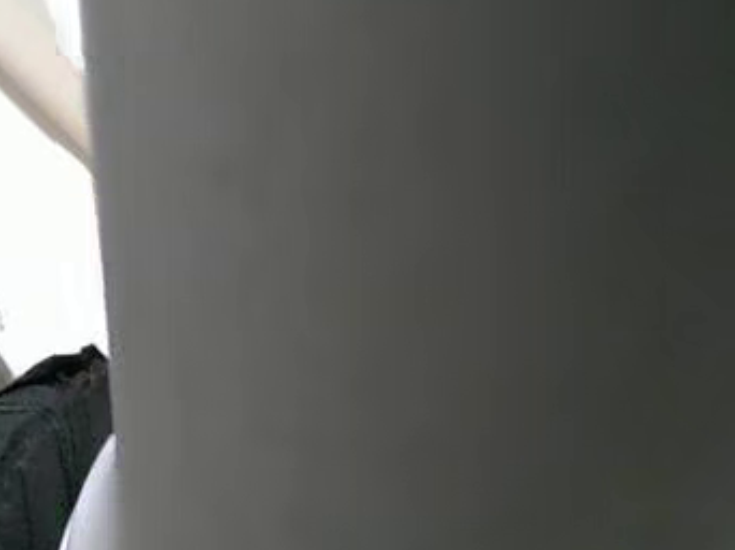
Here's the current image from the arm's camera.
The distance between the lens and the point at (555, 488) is two inches.
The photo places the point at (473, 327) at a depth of two inches.
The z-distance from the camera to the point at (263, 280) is two inches.
